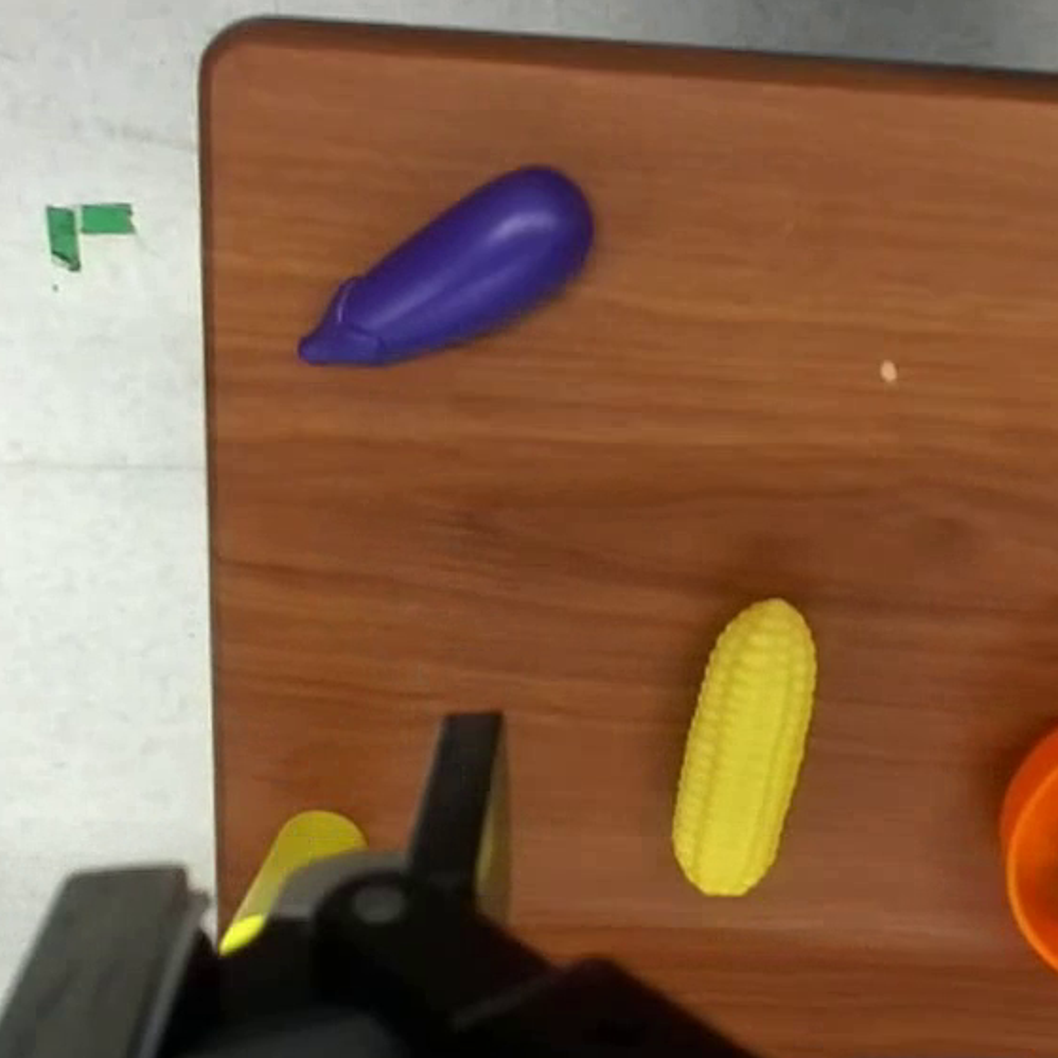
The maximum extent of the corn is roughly 8.9 centimeters.
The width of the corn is 3.4 centimeters.
